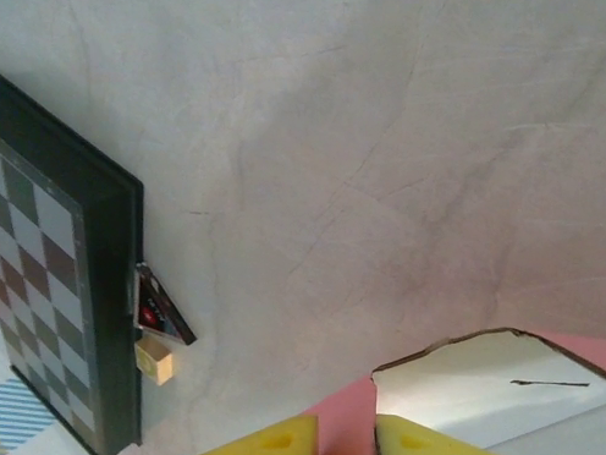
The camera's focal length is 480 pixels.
Q1. Is the small wooden block at [154, 356] positioned to the right of the end effector?
A. No B. Yes
A1. A. No

Q2. quick one: in the image, would the small wooden block at [154, 356] go down or up to get to the black-and-grey checkered board at [23, 230]?
A. down B. up
A2. B. up

Q3. In terms of the image's left and right, which way does the black-and-grey checkered board at [23, 230] go to reach the small wooden block at [154, 356]?
A. left B. right
A3. B. right

